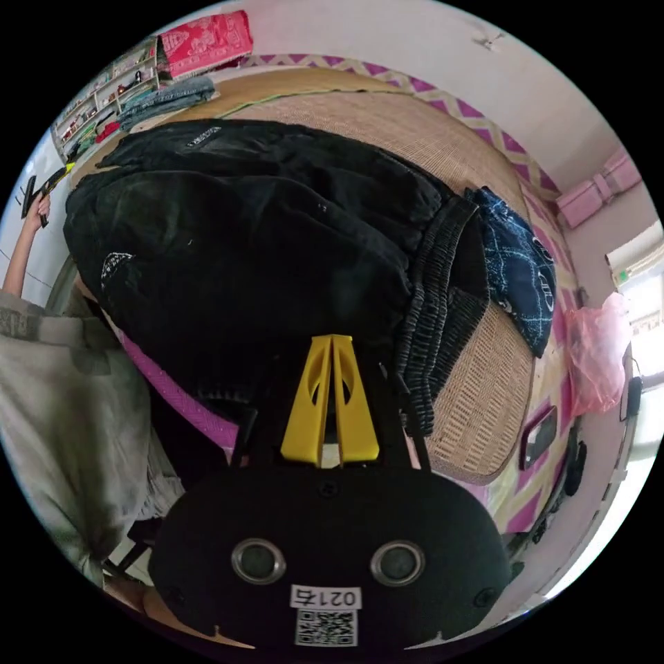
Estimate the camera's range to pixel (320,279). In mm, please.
259 millimeters.

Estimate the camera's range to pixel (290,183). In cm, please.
25.4 centimeters.

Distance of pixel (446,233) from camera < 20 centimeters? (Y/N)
N.

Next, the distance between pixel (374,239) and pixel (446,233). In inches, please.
6.9 inches.

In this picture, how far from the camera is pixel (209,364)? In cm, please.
24.1 centimeters.

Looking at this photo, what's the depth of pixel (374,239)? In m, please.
0.286 meters.

